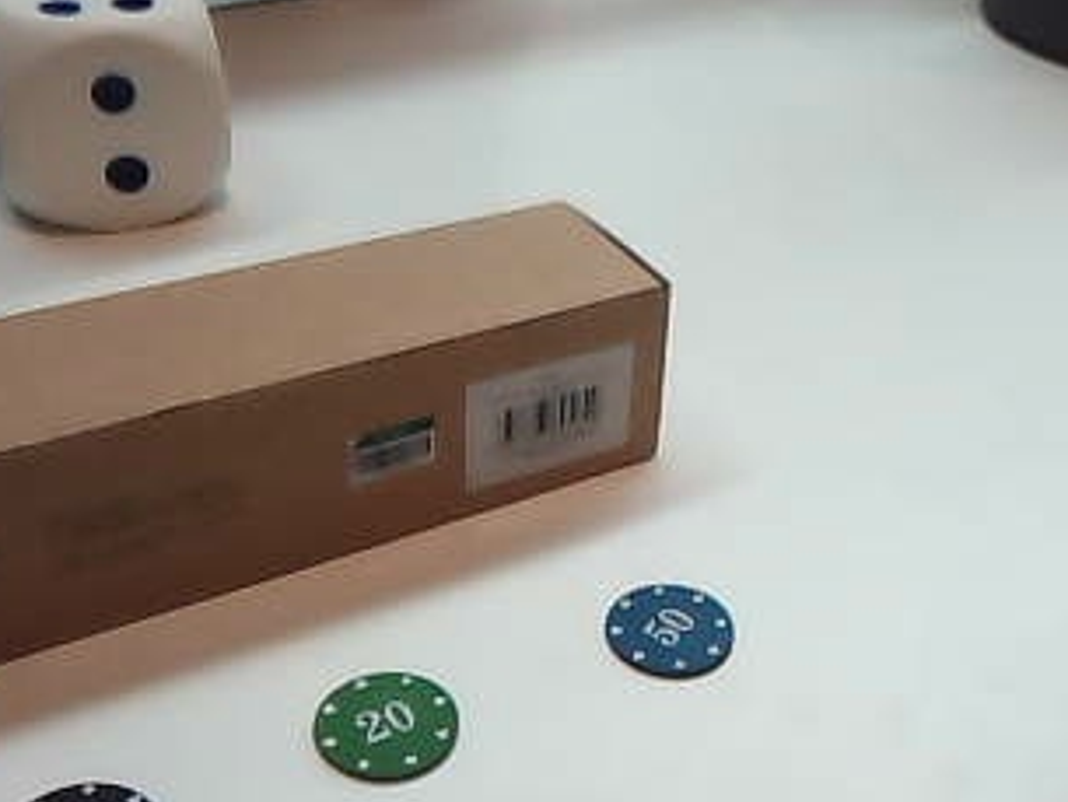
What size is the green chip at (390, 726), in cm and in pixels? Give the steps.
Real span ≈ 3.7 cm
Endpoints: (316, 726), (456, 726)
Span in pixels = 456 - 316 = 140 px
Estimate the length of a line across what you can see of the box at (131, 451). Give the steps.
Real span ≈ 8.9 cm
Endpoints: (99, 300), (165, 609)
Span in pixels = √((165 - 99)² + (609 - 300)²) = 316 px
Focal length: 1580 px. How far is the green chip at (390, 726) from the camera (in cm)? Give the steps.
Distance from the camera = focal length × real span / span in pixels = 1580 × 3.7 / 140 = 41.8 cm
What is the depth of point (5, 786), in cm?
40.2
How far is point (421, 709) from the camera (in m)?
0.435
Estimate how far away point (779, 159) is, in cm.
72.5
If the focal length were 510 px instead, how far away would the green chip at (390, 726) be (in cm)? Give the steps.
Distance from the camera = focal length × real span / span in pixels = 510 × 3.7 / 140 = 13.5 cm
